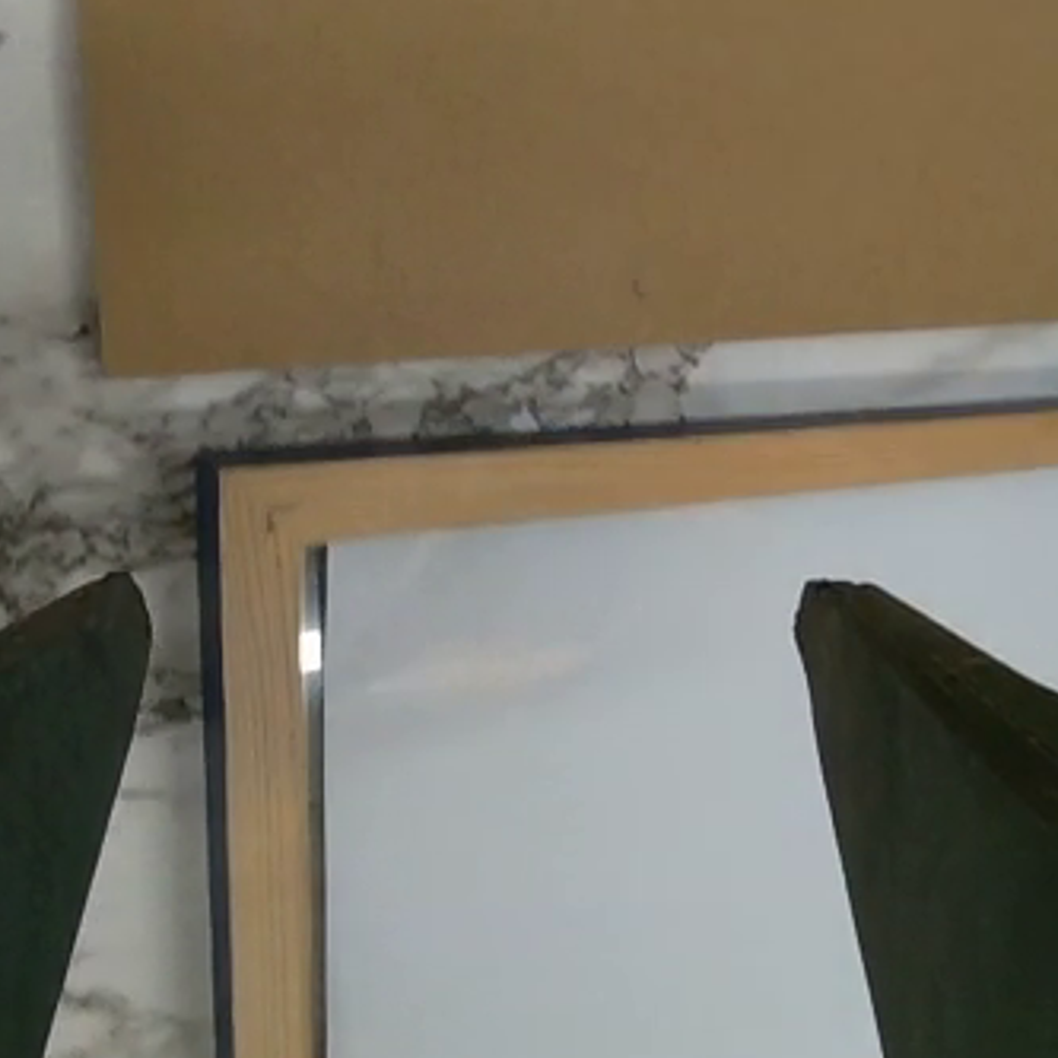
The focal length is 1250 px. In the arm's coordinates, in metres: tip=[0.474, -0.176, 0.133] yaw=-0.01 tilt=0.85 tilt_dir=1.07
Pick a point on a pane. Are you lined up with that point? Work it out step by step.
Pane: pixel (602, 1002)
Where the gripper would land if lowered vertically: (269, 497)
Offset right in the picture ≈ 0.087 m
Offset up in the picture ≈ -0.141 m
Picture right, in the arm's axes = (cos(yaw), sin(yaw)) = (cos(-0.01), sin(-0.01)) = (1.000, -0.010)
Picture up, in the arm's axes = (-sin(yaw), cos(yaw)) = (0.010, 1.000)
Move = offset right * picture right + offset up * picture up = 0.087 * (1.000, -0.010) + (-0.141) * (0.010, 1.000) = (0.086, -0.142) m
New position = tip + move = (0.474, -0.176) + (0.086, -0.142) = (0.560, -0.318) m
Distance to move = sqrt(0.086^2 + (-0.142)^2) = 0.166 m
Lined up (within 0.02 m)? 0.166 >= 0.02, so no
